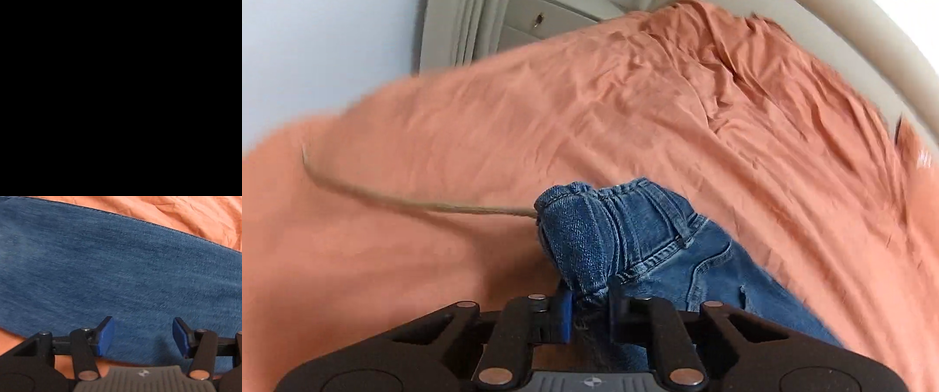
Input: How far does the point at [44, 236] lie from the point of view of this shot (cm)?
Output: 27.5 cm
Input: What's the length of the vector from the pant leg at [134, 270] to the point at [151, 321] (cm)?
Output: 6.9 cm
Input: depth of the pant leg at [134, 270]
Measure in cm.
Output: 23.1 cm
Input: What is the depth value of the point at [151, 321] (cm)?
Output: 19.8 cm
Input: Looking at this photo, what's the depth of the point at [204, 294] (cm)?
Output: 21.1 cm
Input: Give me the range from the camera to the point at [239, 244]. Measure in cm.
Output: 25.8 cm
